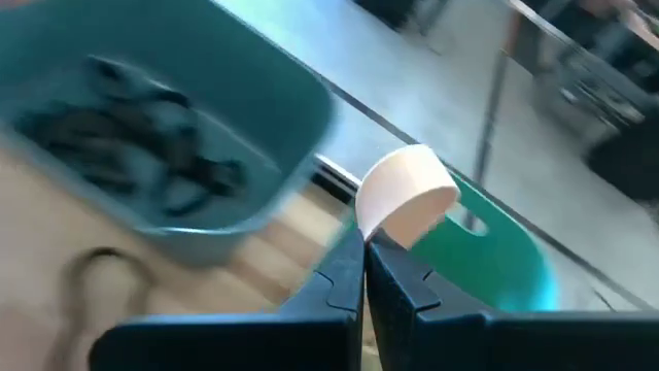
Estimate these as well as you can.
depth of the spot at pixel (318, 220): 36.8 cm
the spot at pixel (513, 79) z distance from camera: 310.4 cm
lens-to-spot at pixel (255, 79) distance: 33.2 cm
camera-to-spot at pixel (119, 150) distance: 30.5 cm
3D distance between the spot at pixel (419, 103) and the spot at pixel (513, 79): 147.4 cm
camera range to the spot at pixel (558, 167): 257.9 cm
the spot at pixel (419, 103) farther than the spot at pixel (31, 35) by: 194.5 cm
